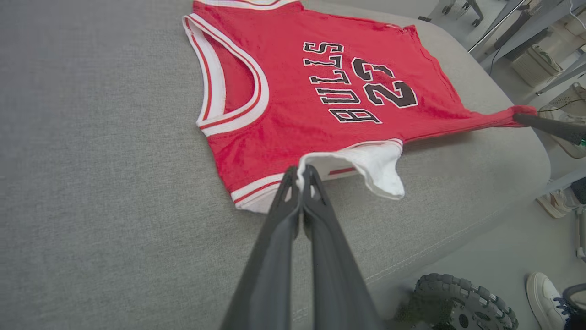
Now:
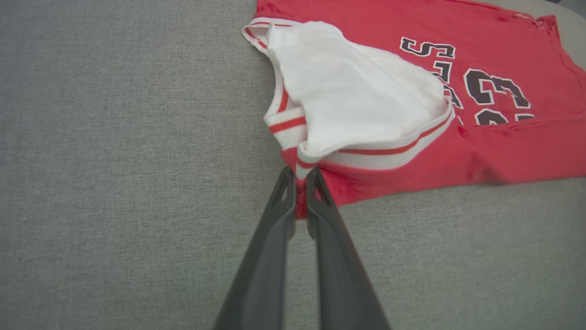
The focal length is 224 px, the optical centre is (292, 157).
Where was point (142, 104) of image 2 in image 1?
[105, 87]
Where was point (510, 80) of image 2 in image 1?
[384, 66]
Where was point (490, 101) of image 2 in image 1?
[370, 78]
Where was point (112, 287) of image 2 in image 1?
[90, 221]
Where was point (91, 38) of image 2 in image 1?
[53, 42]
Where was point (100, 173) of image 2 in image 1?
[73, 138]
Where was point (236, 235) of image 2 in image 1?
[195, 172]
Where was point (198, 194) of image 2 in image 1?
[160, 146]
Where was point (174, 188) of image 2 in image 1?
[139, 143]
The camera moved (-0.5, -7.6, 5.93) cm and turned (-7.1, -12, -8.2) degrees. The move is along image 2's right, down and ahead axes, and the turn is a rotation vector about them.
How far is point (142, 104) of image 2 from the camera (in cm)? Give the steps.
Match in image 1: (105, 87)
Lens distortion: too large to triangulate
Estimated depth ≈ 17.1 cm
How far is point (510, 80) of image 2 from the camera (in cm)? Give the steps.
Match in image 1: (384, 66)
Lens distortion: too large to triangulate
Estimated depth ≈ 24.3 cm
